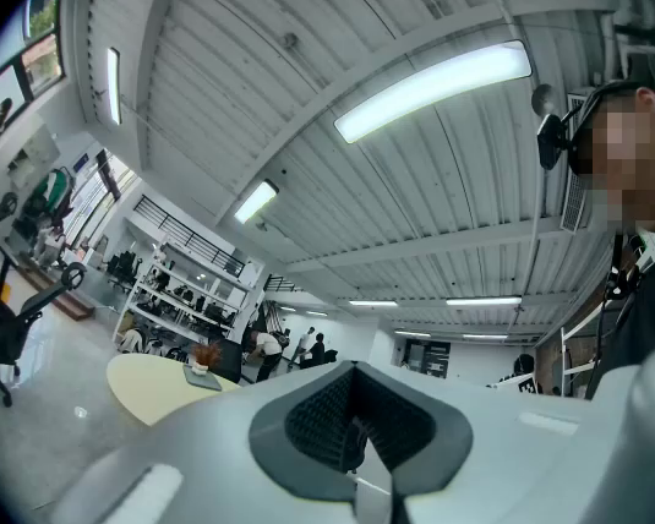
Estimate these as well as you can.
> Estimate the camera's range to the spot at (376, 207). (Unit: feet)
6.9 feet.
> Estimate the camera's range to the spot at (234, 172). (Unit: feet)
7.7 feet.
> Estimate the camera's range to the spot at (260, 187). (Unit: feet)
6.3 feet.
